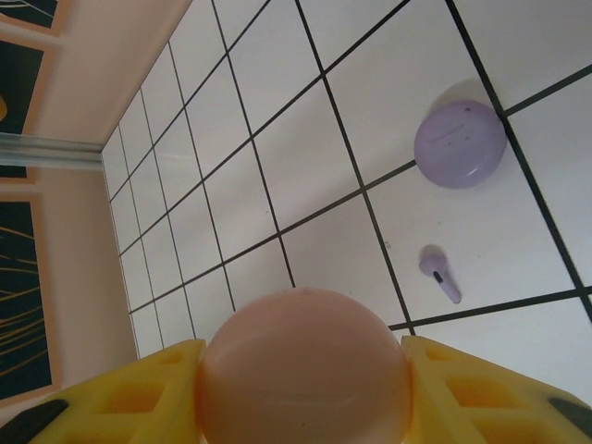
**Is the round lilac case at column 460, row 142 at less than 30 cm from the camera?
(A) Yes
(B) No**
A

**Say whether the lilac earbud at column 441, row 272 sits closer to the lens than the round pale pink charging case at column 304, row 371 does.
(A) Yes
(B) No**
B

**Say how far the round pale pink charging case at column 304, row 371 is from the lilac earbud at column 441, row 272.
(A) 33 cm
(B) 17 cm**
B

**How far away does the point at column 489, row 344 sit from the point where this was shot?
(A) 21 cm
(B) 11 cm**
A

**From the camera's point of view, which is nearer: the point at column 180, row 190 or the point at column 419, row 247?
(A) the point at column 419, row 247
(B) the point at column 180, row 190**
A

